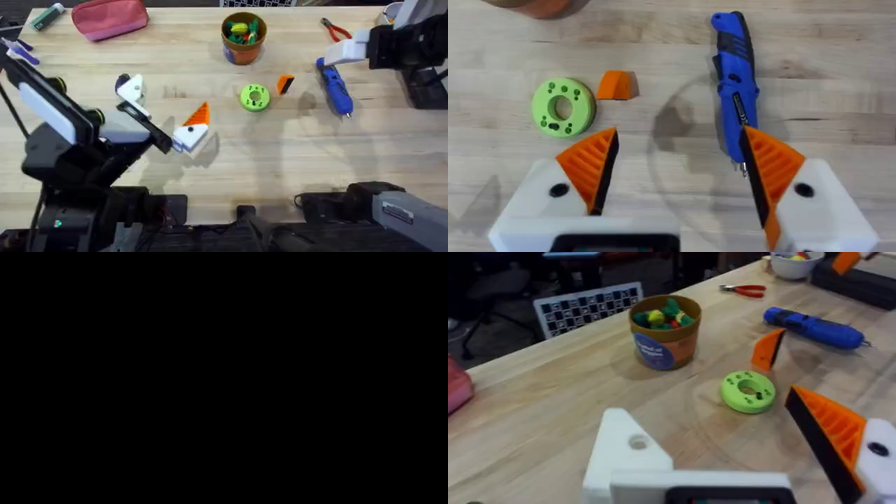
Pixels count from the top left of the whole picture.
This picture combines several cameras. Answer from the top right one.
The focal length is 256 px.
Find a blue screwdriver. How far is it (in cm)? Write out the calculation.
Position in the image: (735, 91)
Edge pixels: (718, 90), (757, 84)
Size in the image = sqrt((757 - 718)**2 + (90 - 84)**2) = 39 px
Real size ~ 5.2 cm
Distance = focal length * real size / size in the image = 256 * 5.2 / 39 = 34.1 cm
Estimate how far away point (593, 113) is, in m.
0.39
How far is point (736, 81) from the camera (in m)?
0.34
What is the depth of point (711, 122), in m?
0.38
